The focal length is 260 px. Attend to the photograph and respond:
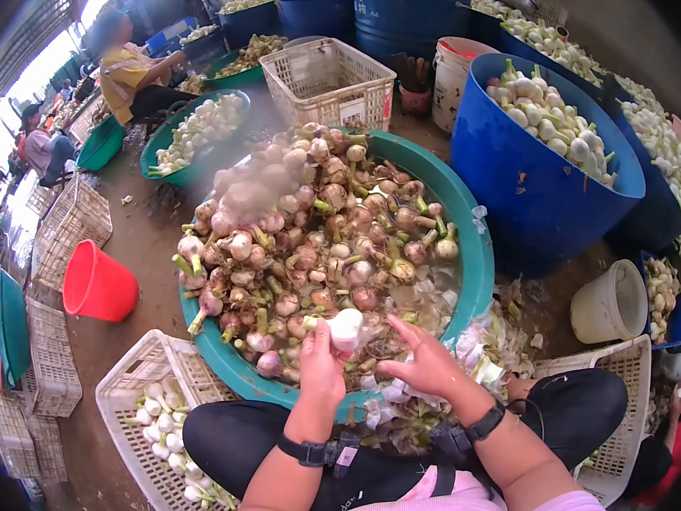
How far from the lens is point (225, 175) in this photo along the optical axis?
559 mm

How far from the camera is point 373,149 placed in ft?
2.378

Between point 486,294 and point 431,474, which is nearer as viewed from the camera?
point 431,474

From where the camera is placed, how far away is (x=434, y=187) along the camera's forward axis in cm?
65.6

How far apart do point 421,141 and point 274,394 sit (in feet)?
3.320

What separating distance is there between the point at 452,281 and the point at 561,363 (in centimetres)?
41.7

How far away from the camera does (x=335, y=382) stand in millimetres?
326

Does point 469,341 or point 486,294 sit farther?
point 486,294

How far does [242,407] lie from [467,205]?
0.632 m

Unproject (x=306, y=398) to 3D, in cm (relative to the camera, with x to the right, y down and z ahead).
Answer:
(-4.3, 18.1, 29.4)

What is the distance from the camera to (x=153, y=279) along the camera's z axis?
2.628 feet

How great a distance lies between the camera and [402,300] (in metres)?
0.571

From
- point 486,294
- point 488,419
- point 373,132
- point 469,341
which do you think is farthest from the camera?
point 373,132

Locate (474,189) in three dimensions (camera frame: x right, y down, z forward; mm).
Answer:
(374, -185, 649)

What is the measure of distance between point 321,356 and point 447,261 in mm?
419

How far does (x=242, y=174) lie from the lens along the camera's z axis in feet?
1.797

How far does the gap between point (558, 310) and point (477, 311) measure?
1.579 feet

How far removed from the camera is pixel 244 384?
452 mm

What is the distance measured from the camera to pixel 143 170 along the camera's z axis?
2.749 feet

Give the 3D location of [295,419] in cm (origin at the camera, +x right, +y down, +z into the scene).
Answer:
(-5.7, 20.6, 27.9)

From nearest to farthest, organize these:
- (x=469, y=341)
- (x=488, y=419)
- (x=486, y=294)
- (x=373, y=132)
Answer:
(x=488, y=419) < (x=469, y=341) < (x=486, y=294) < (x=373, y=132)

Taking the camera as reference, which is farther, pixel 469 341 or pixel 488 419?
pixel 469 341

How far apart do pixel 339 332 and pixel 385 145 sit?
56.7 centimetres
